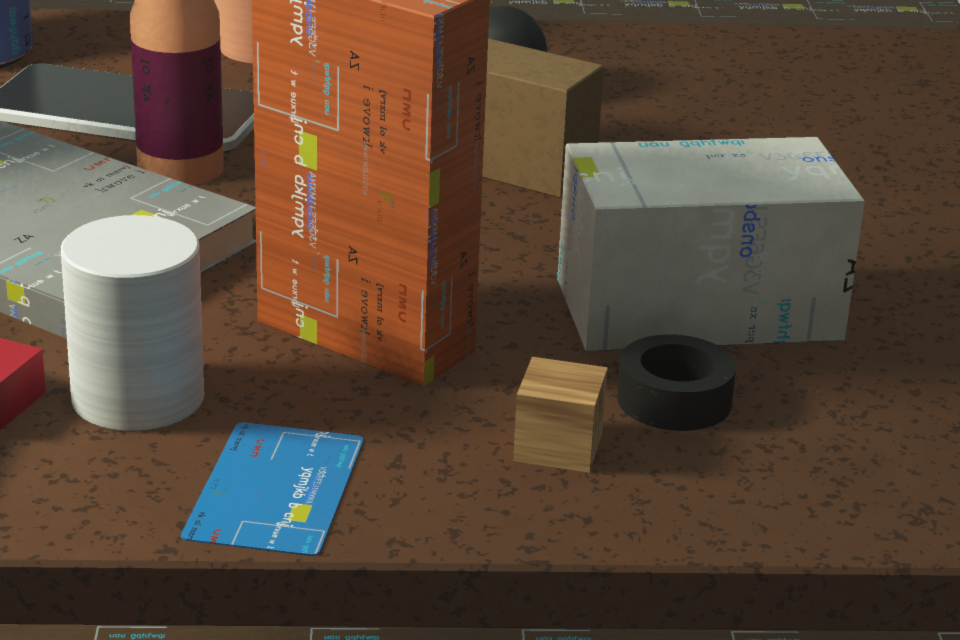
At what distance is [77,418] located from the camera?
2.728 feet

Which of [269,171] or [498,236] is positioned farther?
[498,236]

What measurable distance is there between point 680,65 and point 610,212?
369 millimetres

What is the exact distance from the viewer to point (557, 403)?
79.8 centimetres

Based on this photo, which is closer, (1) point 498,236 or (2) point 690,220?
(2) point 690,220

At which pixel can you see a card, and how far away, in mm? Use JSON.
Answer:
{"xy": [274, 489], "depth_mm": 789}

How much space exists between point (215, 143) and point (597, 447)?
0.314 metres

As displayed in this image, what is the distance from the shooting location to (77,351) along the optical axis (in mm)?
815

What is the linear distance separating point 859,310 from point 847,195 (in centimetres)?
7.9

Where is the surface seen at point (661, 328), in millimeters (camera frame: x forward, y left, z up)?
(897, -81, -4)

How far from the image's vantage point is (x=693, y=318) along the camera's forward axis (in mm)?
897

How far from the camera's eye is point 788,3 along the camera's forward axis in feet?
10.582

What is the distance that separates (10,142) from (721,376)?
0.406 m

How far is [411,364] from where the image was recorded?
0.863 meters

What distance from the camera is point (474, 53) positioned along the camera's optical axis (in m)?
0.815

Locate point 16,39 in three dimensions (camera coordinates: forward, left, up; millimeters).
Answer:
(1163, 270, 163)

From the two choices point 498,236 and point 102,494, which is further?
point 498,236

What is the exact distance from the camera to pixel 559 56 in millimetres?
1050
